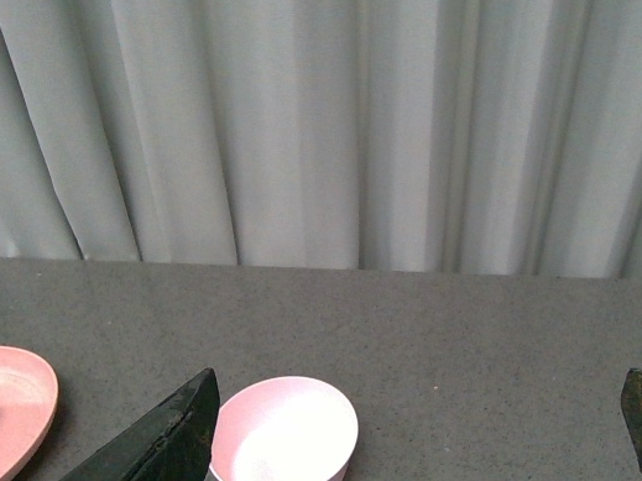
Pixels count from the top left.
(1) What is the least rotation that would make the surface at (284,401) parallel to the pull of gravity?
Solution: 22 deg
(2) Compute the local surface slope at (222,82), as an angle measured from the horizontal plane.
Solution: 89 deg
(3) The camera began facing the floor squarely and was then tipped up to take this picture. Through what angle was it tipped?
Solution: 63 deg
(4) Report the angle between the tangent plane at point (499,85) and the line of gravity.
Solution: 1 deg
